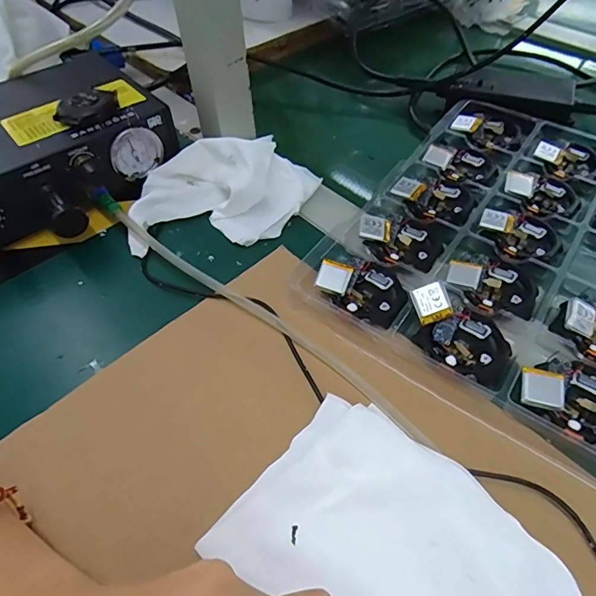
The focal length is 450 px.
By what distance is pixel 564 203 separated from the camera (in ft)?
1.23

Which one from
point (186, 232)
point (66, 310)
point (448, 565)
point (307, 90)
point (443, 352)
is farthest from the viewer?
point (307, 90)

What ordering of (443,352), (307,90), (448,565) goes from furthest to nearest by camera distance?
(307,90)
(443,352)
(448,565)

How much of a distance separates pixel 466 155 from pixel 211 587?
0.39 metres

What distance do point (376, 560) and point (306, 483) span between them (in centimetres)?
4.7

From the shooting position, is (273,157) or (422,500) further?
(273,157)

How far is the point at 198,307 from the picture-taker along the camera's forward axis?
0.31m

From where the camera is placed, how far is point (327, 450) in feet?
0.78

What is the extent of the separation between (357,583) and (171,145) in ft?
1.15

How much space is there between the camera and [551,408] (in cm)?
24.6

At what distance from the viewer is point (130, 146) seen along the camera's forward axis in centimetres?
37.1

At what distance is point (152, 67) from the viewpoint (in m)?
0.54

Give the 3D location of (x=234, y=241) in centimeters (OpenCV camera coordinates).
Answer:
(-4.9, -4.4, 35.4)

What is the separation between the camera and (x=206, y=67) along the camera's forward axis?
15.00 inches

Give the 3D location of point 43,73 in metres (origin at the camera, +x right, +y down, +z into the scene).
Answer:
(-0.235, -0.207, 0.420)

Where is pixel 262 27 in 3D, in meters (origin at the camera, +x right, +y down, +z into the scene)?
(-0.047, -0.352, 0.590)

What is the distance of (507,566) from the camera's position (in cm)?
20.5

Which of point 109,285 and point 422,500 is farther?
point 109,285

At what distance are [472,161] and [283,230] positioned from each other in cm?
18.9

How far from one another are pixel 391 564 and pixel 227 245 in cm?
23.9

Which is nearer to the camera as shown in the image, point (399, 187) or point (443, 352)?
point (443, 352)

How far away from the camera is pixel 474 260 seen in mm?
321

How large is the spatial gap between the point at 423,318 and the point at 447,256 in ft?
0.20
